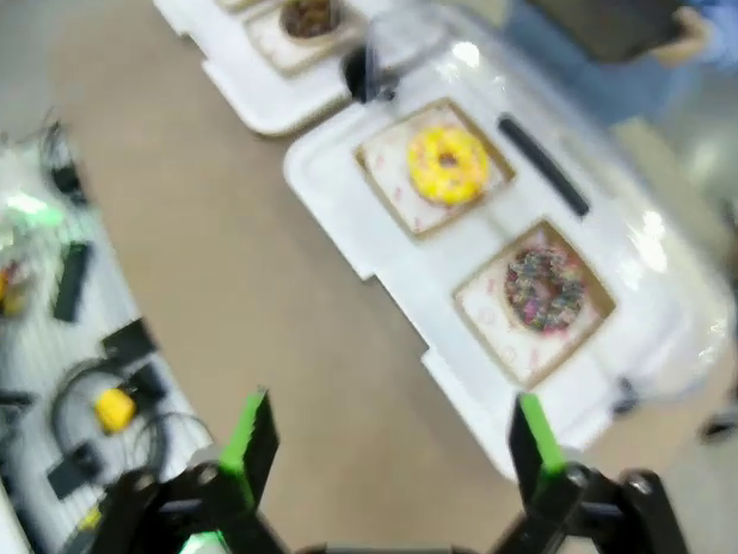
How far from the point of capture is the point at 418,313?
1.502 feet

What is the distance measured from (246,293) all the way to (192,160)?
20.0 cm

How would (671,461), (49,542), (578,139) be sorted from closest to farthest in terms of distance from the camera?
(578,139)
(671,461)
(49,542)

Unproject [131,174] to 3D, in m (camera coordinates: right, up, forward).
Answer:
(-0.328, 0.142, 0.525)

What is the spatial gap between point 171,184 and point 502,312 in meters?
0.438

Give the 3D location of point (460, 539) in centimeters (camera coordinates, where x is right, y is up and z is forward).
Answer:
(9.9, -28.4, 40.1)

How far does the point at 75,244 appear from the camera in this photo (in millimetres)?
650

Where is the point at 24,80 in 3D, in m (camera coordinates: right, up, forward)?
(-1.260, 0.724, 1.091)

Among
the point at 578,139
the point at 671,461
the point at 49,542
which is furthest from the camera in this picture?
the point at 49,542

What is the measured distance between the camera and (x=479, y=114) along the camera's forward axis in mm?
511

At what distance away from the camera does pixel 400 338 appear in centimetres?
45.9

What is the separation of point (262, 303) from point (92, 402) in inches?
15.35

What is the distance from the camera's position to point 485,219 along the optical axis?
48.0 centimetres

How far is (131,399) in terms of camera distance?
22.50 inches

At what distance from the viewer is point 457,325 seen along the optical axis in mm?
454

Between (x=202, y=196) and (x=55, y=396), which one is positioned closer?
(x=202, y=196)

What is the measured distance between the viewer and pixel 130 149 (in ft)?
1.753

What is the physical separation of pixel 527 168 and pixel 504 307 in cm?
17.5

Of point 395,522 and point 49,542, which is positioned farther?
point 49,542

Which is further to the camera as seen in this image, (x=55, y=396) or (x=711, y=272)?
(x=55, y=396)

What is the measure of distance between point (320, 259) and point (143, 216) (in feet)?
0.815

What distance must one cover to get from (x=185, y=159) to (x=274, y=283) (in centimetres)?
21.7

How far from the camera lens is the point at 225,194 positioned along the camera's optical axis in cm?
50.9
